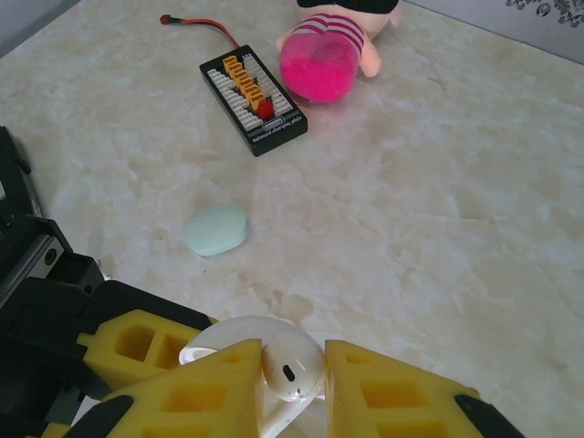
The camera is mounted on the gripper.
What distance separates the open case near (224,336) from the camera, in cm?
~10.0 centimetres
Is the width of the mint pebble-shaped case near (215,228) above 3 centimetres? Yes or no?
Yes
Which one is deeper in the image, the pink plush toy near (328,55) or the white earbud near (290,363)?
The pink plush toy
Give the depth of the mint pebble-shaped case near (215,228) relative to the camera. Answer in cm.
~32.4 centimetres
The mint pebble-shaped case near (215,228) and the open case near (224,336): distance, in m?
~0.231 metres
